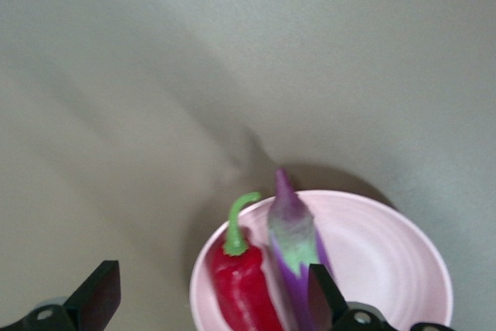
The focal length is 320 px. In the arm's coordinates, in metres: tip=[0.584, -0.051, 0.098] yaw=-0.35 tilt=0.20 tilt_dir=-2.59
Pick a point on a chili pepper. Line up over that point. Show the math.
Chili pepper: at (240, 283)
Spot straight below the gripper: (233, 218)
Offset right in the picture ~ 0.005 m
Offset up in the picture ~ -0.047 m
Picture right, in the arm's axes = (cos(yaw), sin(yaw)) = (cos(-0.35), sin(-0.35)) = (0.939, -0.343)
Picture up, in the arm's axes = (-sin(yaw), cos(yaw)) = (0.343, 0.939)
Move = offset right * picture right + offset up * picture up = 0.005 * (0.939, -0.343) + (-0.047) * (0.343, 0.939) = (-0.011, -0.046) m
Goal = tip + move = (0.584, -0.051) + (-0.011, -0.046) = (0.573, -0.097) m
Length of the move = sqrt((-0.011)**2 + (-0.046)**2) = 0.047 m
Lined up before moving (within 0.02 m)? 0.047 >= 0.02, so no
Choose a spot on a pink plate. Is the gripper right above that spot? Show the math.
Pink plate: at (389, 267)
Spot straight below the gripper: (233, 218)
Offset right in the picture ~ 0.122 m
Offset up in the picture ~ -0.046 m
Picture right, in the arm's axes = (cos(yaw), sin(yaw)) = (cos(-0.35), sin(-0.35)) = (0.939, -0.343)
Picture up, in the arm's axes = (-sin(yaw), cos(yaw)) = (0.343, 0.939)
Move = offset right * picture right + offset up * picture up = 0.122 * (0.939, -0.343) + (-0.046) * (0.343, 0.939) = (0.099, -0.085) m
Goal = tip + move = (0.584, -0.051) + (0.099, -0.085) = (0.683, -0.136) m
Length of the move = sqrt(0.099**2 + (-0.085)**2) = 0.130 m
Lined up (within 0.02 m)? 0.130 >= 0.02, so no
